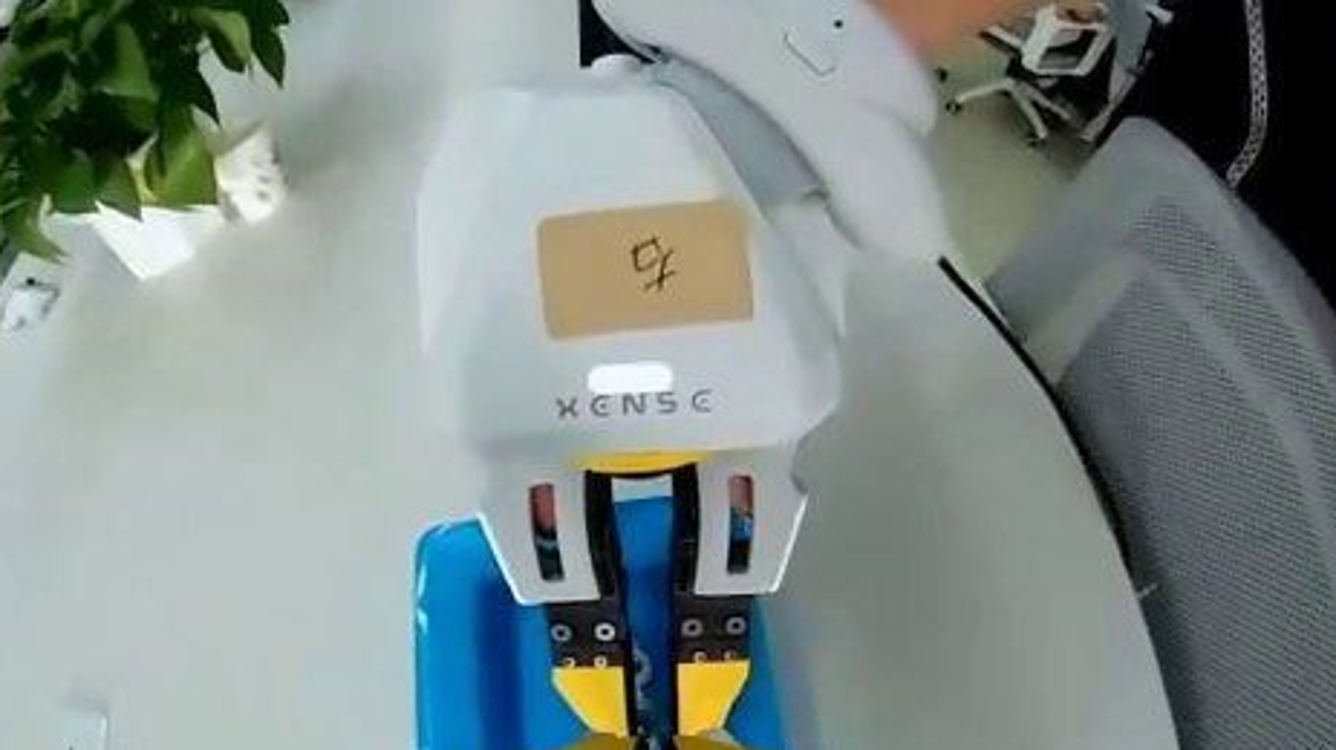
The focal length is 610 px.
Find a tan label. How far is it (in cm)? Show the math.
Position in the image: (633, 266)
Edges: (540, 279), (747, 257)
Apparent size = sqrt((747 - 540)^2 + (279 - 257)^2) = 208 px
True size: about 2.4 cm
Depth = focal length * true size / apparent size = 610 * 2.4 / 208 = 7.0 cm
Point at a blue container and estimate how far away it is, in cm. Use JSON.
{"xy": [494, 713], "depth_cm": 22.9}
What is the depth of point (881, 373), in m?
0.308
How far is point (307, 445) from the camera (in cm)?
30.4
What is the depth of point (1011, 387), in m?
0.300
